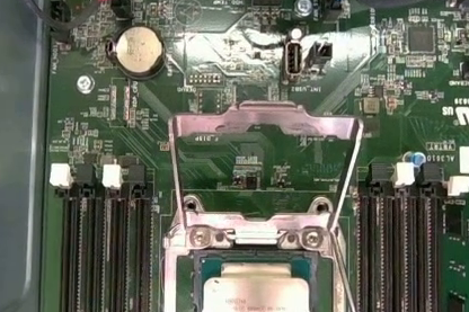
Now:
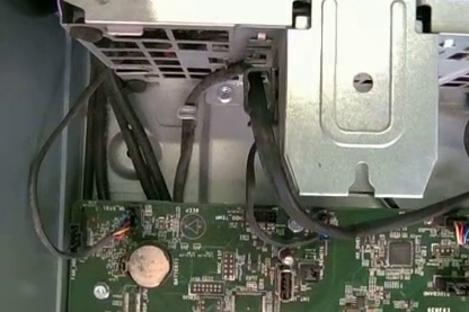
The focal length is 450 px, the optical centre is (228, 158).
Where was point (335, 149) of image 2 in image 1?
out of view
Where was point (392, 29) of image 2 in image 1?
out of view
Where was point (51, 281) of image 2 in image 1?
[27, 57]
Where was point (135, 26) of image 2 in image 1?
out of view
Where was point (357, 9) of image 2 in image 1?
out of view
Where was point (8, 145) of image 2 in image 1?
out of view
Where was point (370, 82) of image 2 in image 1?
out of view
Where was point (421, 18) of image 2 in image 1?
out of view
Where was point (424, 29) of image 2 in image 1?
out of view
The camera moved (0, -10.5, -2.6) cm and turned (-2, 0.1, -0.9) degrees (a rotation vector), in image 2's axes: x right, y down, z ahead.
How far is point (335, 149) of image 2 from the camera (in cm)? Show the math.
Same point in image 1: out of view, so can't triangulate
Depth by eye ≈ 13.9 cm
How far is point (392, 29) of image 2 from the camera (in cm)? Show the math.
Same point in image 1: out of view, so can't triangulate
Depth by eye ≈ 14.0 cm
